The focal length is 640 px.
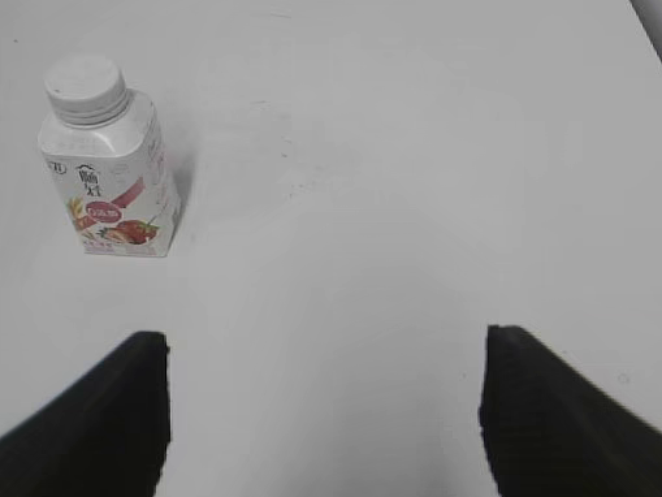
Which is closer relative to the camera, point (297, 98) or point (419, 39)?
point (297, 98)

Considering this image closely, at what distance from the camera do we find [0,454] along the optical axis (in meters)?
0.079

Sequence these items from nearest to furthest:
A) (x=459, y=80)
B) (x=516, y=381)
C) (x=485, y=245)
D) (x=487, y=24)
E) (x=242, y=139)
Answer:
(x=516, y=381) → (x=485, y=245) → (x=242, y=139) → (x=459, y=80) → (x=487, y=24)

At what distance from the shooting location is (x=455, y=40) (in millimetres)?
559

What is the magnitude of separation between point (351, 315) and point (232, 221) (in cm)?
10.9

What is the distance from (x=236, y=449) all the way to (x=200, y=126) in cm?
25.4

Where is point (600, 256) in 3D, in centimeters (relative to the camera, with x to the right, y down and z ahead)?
(17.8, 0.6, 42.3)

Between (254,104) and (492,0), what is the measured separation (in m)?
0.256

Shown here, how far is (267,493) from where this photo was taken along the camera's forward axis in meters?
0.331

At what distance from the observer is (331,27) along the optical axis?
566 mm

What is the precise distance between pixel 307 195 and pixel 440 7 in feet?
0.843

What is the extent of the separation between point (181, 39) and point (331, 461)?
1.260 ft

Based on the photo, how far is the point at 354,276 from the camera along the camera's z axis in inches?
16.21

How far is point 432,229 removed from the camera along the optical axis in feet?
1.428

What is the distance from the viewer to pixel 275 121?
19.53 inches

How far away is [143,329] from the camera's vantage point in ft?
1.269

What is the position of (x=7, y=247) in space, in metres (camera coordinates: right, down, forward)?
(-0.211, 0.000, 0.421)

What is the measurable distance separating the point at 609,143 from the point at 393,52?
0.191m

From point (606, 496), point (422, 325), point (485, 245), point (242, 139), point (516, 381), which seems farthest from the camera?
point (242, 139)

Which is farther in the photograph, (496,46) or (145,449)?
(496,46)

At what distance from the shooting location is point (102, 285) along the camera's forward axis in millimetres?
405

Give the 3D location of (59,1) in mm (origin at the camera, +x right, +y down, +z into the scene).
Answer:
(-246, -223, 582)
